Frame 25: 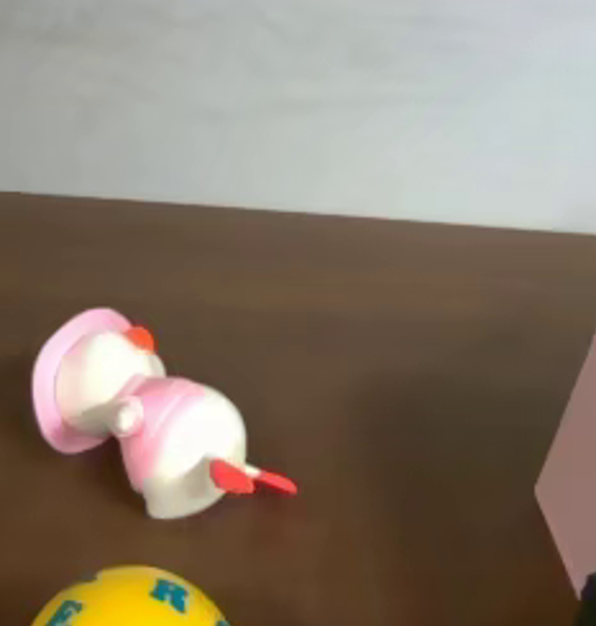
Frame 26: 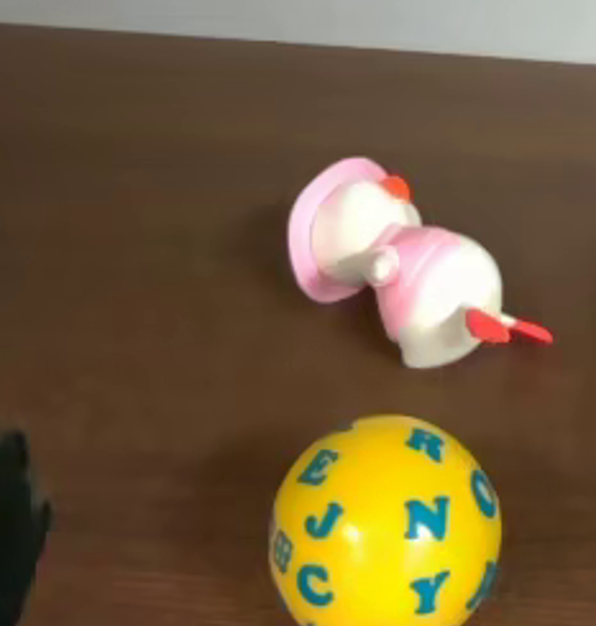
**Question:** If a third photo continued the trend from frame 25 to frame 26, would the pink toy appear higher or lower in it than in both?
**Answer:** higher

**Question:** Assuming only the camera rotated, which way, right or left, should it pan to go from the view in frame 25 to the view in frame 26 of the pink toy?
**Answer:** left

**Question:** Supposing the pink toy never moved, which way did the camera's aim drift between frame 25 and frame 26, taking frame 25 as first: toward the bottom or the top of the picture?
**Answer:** the bottom

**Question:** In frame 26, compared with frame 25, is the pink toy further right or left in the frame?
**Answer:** right

